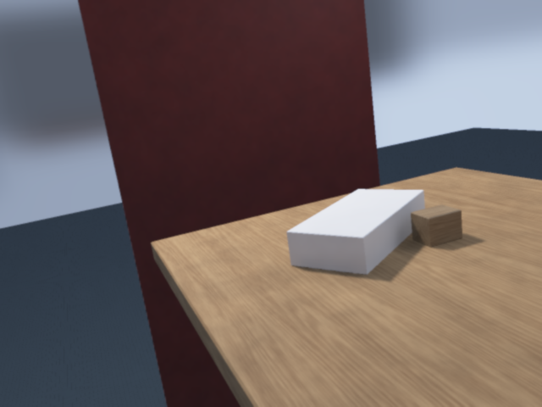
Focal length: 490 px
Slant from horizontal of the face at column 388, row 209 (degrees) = 0
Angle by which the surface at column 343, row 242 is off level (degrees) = 90
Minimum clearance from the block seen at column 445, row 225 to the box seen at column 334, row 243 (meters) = 0.009
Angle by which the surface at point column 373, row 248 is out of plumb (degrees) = 0
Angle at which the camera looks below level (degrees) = 14
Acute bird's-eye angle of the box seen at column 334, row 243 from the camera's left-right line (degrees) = 55
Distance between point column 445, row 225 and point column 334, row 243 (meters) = 0.141
